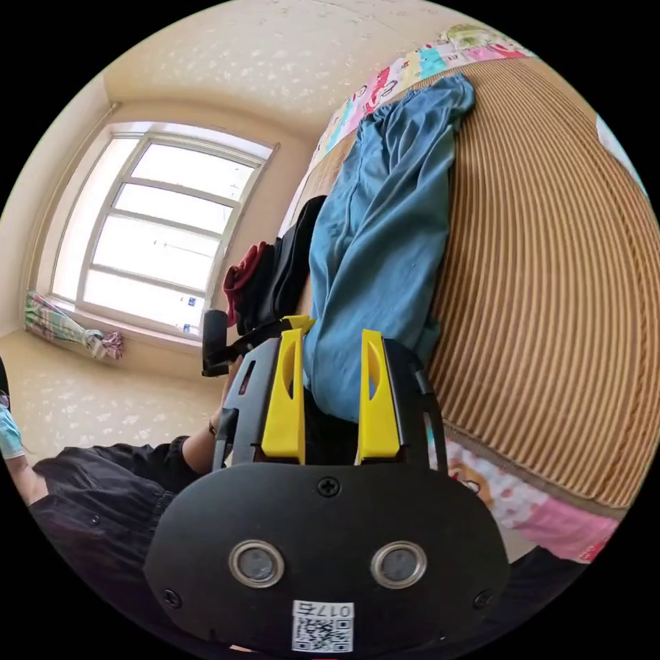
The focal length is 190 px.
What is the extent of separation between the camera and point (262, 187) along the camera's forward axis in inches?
52.07

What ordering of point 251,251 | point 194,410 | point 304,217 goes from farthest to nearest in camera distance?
1. point 194,410
2. point 251,251
3. point 304,217

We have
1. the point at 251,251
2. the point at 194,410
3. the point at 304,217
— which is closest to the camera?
the point at 304,217

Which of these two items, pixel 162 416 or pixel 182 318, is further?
pixel 182 318

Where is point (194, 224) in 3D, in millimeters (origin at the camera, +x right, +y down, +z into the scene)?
(-1179, -938, 1317)

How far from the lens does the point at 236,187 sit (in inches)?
55.55

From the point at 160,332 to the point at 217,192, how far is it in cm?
135.3

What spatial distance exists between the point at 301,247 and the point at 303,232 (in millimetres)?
43

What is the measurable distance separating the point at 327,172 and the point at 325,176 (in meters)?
0.022

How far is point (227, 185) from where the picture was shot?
1.370 meters

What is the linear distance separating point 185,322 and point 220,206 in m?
1.075

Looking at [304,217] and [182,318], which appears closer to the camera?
[304,217]

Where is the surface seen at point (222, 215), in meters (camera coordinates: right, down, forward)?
(-0.953, -1.032, 1.412)

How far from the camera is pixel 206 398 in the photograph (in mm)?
1275

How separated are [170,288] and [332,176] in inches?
61.75

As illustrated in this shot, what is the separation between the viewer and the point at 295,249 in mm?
471

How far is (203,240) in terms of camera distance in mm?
1386

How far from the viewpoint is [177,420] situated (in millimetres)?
895

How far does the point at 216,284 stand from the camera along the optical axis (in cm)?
136.6

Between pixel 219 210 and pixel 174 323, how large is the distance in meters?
1.074

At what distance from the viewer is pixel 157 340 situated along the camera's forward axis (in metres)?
1.207

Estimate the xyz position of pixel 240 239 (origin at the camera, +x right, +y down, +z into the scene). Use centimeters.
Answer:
(-71.2, -72.8, 135.7)

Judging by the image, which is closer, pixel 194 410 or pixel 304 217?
pixel 304 217
